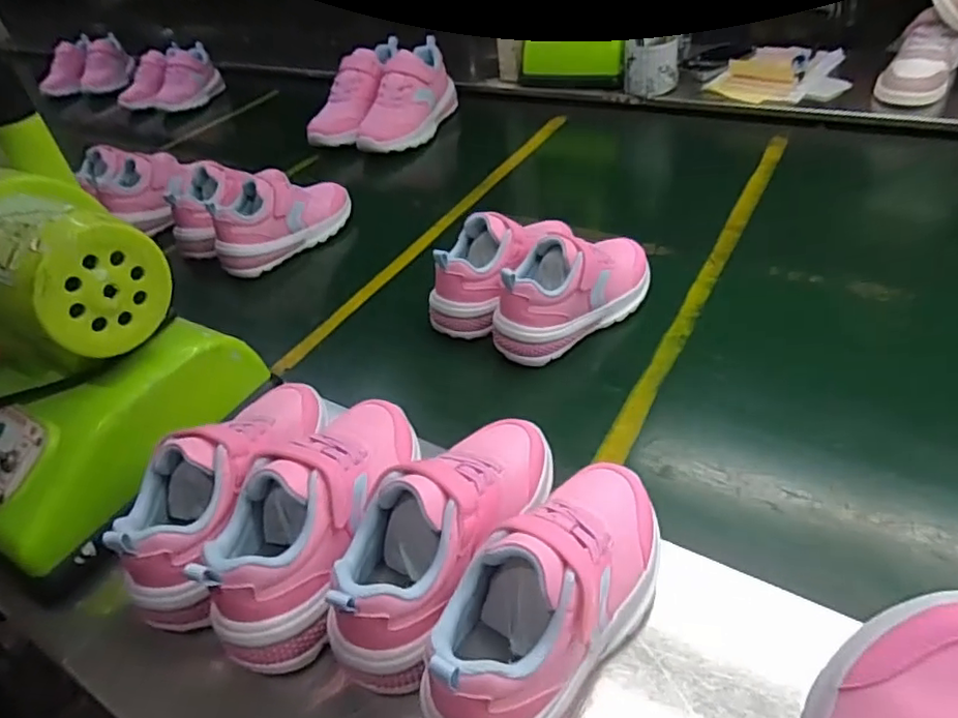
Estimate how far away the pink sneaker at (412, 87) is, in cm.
105.9
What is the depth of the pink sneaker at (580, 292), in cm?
61.3
